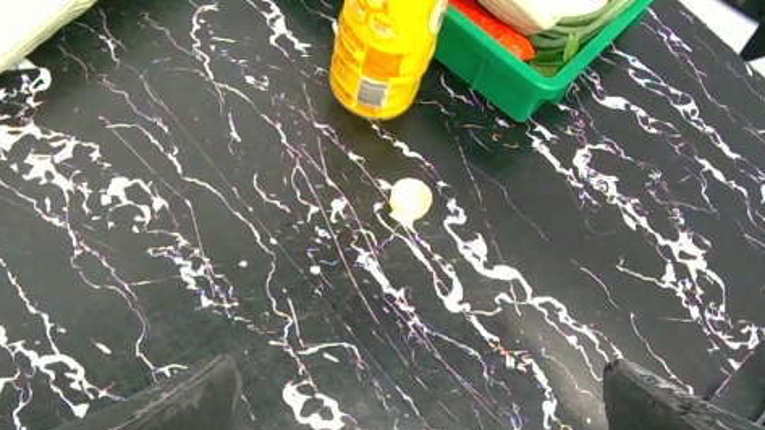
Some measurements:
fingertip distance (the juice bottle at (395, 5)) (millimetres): 320
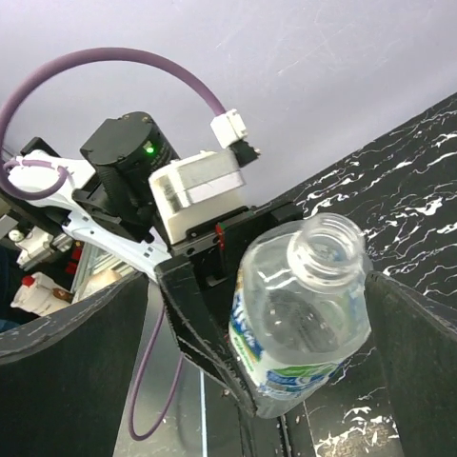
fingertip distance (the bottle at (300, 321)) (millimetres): 28
